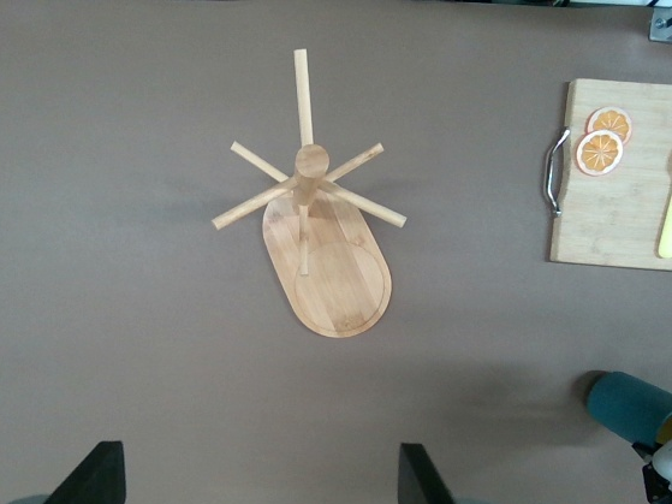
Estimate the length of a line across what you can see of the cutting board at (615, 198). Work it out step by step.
Physical span ≈ 23.6 cm
Endpoints: (610, 265), (624, 82)
Span in pixels = √((624 - 610)² + (265 - 82)²) = 184 px
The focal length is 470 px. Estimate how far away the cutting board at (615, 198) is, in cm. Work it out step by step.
Distance = focal length × physical span / span in pixels = 470 × 23.6 / 184 = 60.3 cm
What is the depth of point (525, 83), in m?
0.61
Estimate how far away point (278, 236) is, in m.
0.61
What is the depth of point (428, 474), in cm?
12.9
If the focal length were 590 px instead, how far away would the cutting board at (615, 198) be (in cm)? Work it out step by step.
Distance = focal length × physical span / span in pixels = 590 × 23.6 / 184 = 75.7 cm
